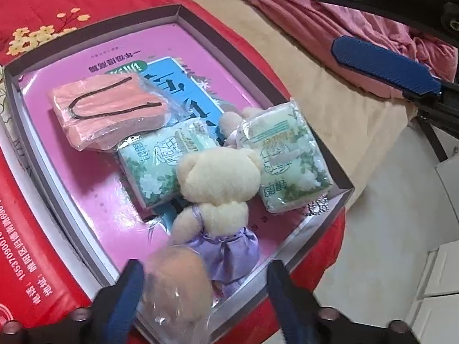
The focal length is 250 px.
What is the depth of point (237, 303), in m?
0.175
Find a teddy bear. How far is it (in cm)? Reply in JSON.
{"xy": [217, 179], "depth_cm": 16.2}
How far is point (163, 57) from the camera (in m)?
0.247
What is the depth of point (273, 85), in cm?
23.6
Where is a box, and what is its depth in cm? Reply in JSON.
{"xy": [83, 189], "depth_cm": 18.3}
